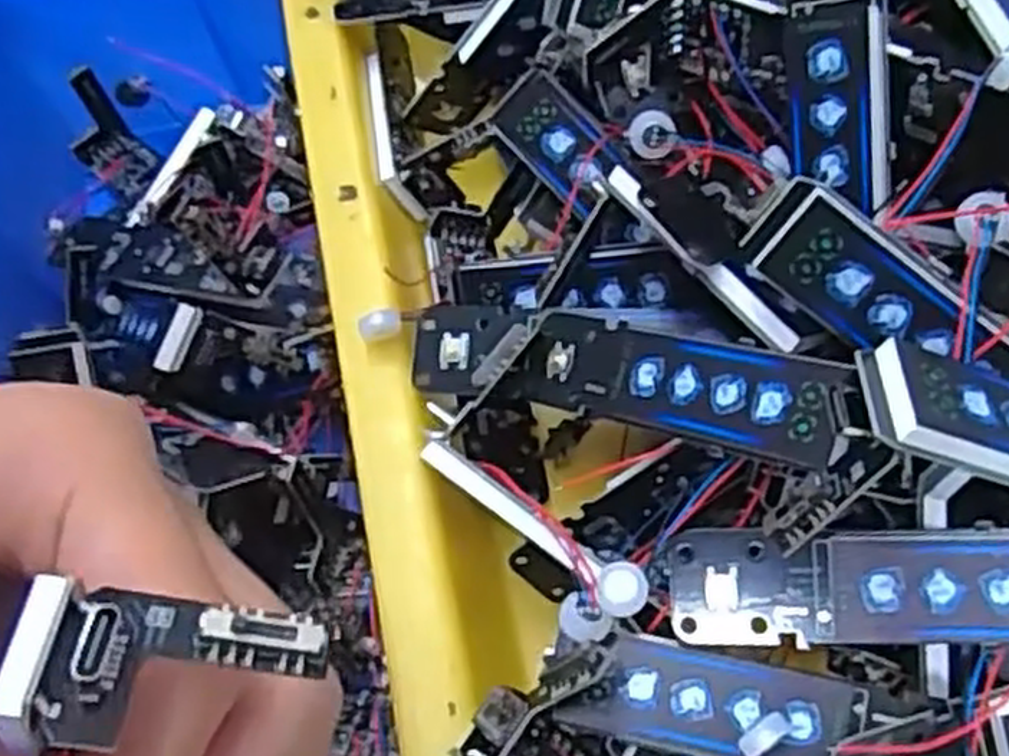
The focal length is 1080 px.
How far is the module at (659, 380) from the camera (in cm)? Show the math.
Opposite edges: (415, 335), (842, 421)
Real size: about 8.1 cm
Size in the image = sqrt((842 - 415)^2 + (421 - 335)^2) = 436 px
Distance from the camera = focal length * real size / size in the image = 1080 * 8.1 / 436 = 20.1 cm
